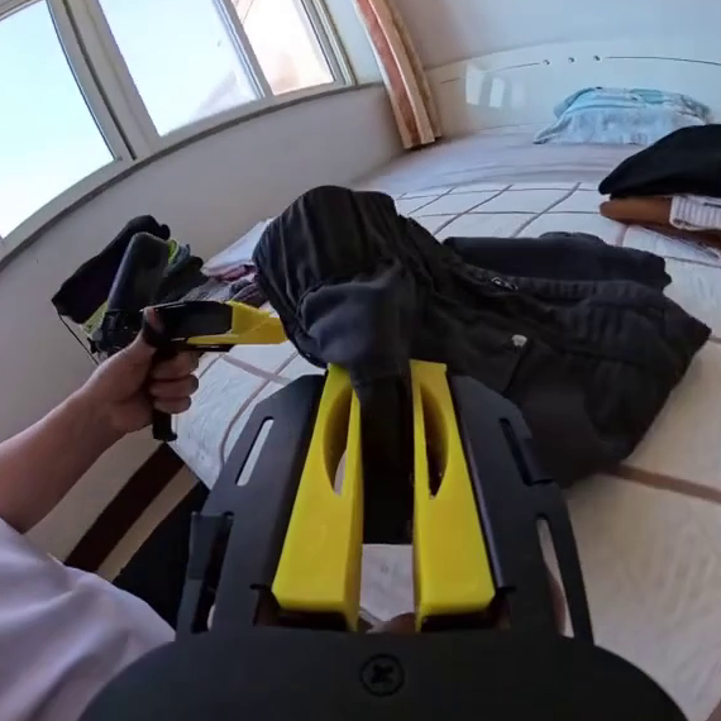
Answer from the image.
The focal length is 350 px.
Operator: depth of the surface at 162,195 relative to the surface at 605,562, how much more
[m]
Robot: about 1.047 meters
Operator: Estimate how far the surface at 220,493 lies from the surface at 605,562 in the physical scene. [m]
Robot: about 0.230 meters
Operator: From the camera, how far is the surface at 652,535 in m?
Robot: about 0.160 meters
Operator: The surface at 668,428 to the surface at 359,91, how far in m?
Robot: about 2.266 meters
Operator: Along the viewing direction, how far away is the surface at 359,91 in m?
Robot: about 1.769 meters
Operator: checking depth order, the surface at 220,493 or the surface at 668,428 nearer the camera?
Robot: the surface at 220,493
